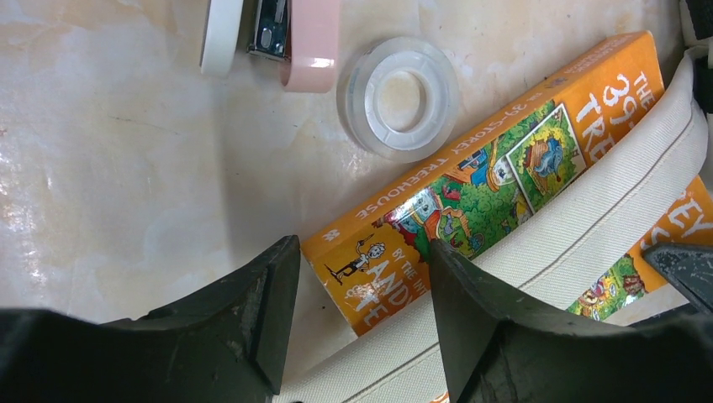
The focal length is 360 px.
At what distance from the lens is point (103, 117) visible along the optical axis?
4.51 inches

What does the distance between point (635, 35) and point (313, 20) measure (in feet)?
0.547

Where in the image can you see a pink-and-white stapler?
(290, 38)

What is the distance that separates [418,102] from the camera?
0.152 m

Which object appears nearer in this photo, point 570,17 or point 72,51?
point 72,51

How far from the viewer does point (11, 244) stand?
0.113 m

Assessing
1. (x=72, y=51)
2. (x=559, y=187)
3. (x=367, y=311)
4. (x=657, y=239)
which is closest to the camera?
(x=72, y=51)

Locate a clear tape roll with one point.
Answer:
(398,98)

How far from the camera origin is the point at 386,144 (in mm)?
151

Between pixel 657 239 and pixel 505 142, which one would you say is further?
pixel 657 239

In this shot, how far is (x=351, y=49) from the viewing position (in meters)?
0.140

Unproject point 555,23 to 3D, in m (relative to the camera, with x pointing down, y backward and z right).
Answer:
(-0.087, -0.177, 0.095)

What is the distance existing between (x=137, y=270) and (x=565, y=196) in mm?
176

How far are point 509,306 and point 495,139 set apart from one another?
93 mm

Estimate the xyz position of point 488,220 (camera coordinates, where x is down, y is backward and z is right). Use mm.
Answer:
(8, -157, 54)

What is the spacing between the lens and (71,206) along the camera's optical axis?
0.384ft

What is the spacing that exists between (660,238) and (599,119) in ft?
0.259

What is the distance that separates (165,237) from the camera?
131mm

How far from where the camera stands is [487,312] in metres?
0.077

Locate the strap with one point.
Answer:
(588, 218)
